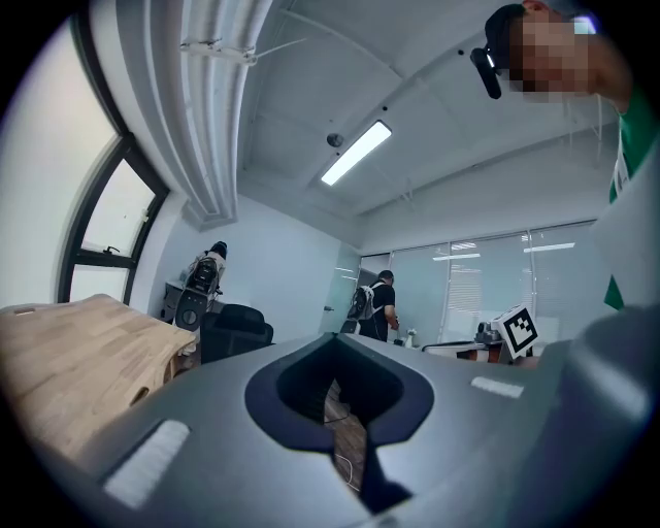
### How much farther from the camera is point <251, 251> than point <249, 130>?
77 cm

